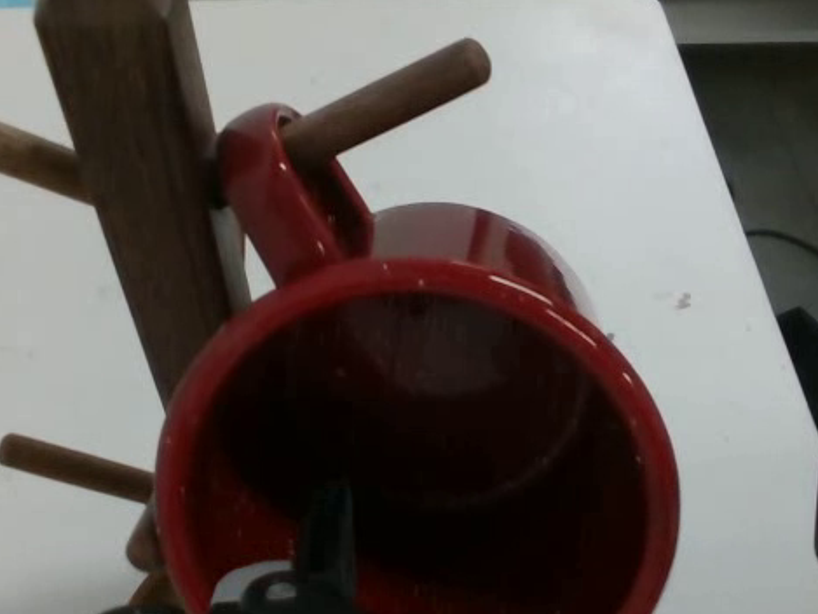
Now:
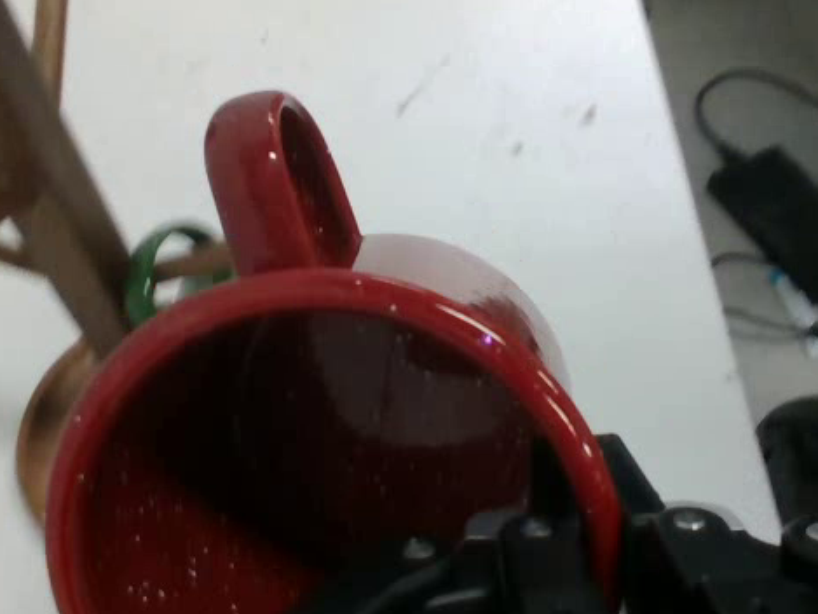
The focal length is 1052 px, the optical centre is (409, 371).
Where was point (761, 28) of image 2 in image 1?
[775, 188]
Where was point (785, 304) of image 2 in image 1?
hidden
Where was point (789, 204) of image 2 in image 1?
[816, 367]
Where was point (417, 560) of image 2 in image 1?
moved
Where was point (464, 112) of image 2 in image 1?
hidden
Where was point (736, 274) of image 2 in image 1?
hidden
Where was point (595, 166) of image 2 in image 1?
[695, 358]
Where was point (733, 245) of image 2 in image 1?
hidden
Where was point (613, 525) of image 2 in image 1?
moved
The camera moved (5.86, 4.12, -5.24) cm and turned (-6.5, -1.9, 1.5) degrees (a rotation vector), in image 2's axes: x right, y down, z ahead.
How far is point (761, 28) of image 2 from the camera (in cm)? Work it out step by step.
In image 1: (775, 188)
Lens distortion: small
Without the rotation = (775, 188) rotated by (6.5, 1.9, -1.5) degrees = (819, 48)
Shift in x = 819 - 761 = 58 px
Pixels from centre = 819 - 409 = 410 px
Depth = (focal length · move right - pixels from centre · move ahead) / shift = (1052 · 5.86 - 410 · (-5.24)) / 58 = (6164.72 - (-2148.4)) / 58 = 8313.12 / 58 = 143.3 cm
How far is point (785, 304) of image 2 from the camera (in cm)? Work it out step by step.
In image 1: hidden, so can't triangulate
Estimated depth ≈ 119.8 cm
